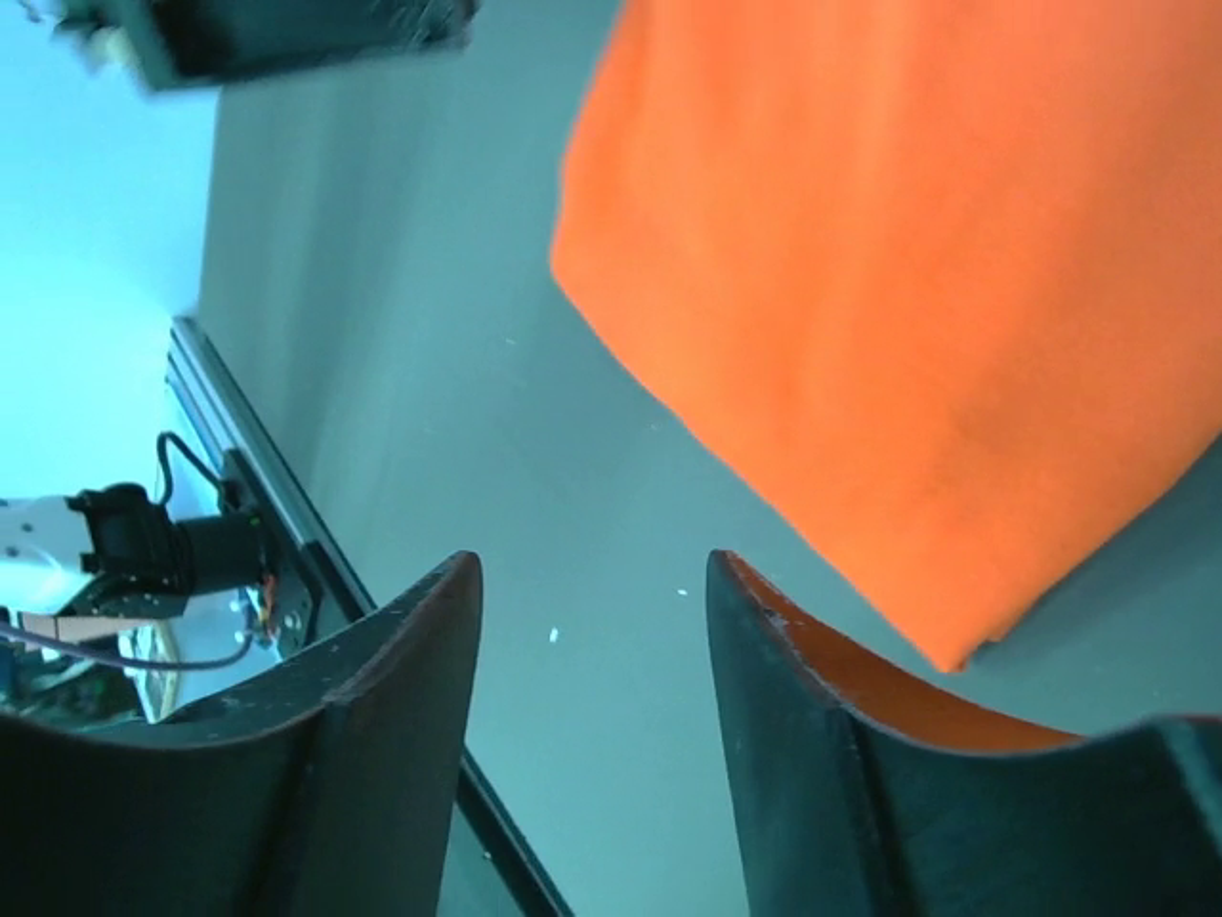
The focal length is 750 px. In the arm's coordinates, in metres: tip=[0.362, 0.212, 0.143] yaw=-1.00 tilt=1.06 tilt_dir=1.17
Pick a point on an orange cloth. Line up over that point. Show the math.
Orange cloth: at (898, 239)
Spot straight below the gripper: (834, 517)
Offset right in the picture ~ 0.020 m
Offset up in the picture ~ 0.076 m
Picture right, in the arm's axes = (cos(yaw), sin(yaw)) = (cos(-1.00), sin(-1.00)) = (0.540, -0.841)
Picture up, in the arm's axes = (-sin(yaw), cos(yaw)) = (0.841, 0.540)
Move = offset right * picture right + offset up * picture up = 0.020 * (0.540, -0.841) + 0.076 * (0.841, 0.540) = (0.075, 0.024) m
Goal = tip + move = (0.362, 0.212) + (0.075, 0.024) = (0.437, 0.236) m
Distance to move = sqrt(0.075**2 + 0.024**2) = 0.079 m
Already lined up (within 0.02 m)? 0.079 >= 0.02, so no
